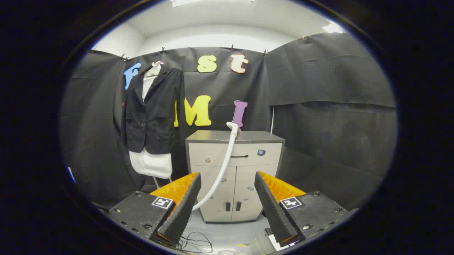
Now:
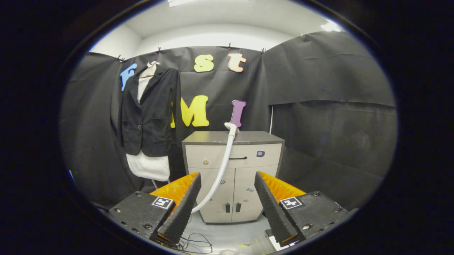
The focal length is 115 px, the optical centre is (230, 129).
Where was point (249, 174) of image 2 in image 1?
[250, 173]
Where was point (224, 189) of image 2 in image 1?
[225, 187]
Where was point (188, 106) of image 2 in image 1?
[191, 105]
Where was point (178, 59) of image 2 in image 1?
[181, 59]
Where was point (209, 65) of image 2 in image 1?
[212, 66]
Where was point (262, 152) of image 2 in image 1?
[263, 151]
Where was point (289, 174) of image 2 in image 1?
[289, 174]
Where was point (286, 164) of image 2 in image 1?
[286, 164]
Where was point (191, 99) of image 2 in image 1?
[194, 99]
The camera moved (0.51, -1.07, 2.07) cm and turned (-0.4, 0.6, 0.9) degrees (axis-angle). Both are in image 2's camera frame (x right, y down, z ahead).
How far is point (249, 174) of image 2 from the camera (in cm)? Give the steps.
Match in image 1: (250, 173)
Lens distortion: too large to triangulate
Estimated depth ≈ 57.2 cm
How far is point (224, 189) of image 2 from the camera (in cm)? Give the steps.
Match in image 1: (225, 187)
Lens distortion: too large to triangulate
Estimated depth ≈ 58.2 cm
